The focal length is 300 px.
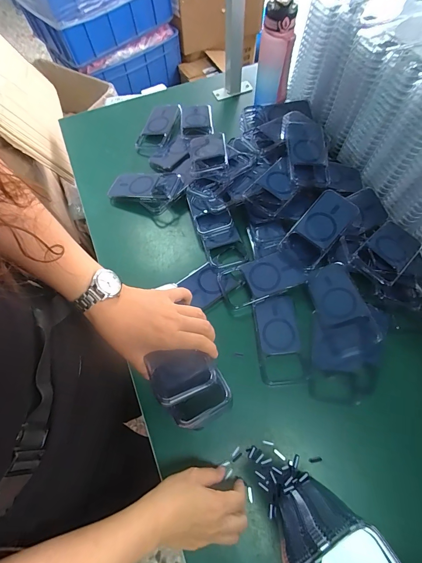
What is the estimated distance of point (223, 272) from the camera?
1.798ft

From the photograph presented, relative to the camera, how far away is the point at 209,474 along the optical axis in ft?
1.298

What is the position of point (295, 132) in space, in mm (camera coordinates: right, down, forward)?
(178, -313, 628)

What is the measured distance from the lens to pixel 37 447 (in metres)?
0.256

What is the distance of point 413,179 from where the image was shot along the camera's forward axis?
0.509 meters

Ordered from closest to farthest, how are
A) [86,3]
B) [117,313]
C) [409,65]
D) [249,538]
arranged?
[117,313], [249,538], [409,65], [86,3]

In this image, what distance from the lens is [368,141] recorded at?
0.579 meters

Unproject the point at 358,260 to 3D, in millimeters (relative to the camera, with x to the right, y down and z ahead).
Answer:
(247, -35, 500)

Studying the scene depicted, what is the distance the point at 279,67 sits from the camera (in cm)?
63.5

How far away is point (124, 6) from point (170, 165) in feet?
4.031

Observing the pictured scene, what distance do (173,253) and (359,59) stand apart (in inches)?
19.26

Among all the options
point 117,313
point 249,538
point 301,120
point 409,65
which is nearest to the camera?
point 117,313

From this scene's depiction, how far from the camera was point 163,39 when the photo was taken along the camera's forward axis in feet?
5.058

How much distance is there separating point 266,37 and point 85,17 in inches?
47.00

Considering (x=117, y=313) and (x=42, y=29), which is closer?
(x=117, y=313)

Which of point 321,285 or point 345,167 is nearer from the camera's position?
point 321,285

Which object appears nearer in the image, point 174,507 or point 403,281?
point 174,507

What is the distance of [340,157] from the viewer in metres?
0.649

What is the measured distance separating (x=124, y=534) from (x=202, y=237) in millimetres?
444

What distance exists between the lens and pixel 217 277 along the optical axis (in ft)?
1.808

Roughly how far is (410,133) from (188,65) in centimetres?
162.9

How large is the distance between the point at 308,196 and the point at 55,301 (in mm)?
454

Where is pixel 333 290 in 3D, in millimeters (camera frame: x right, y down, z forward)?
(215, 16, 524)
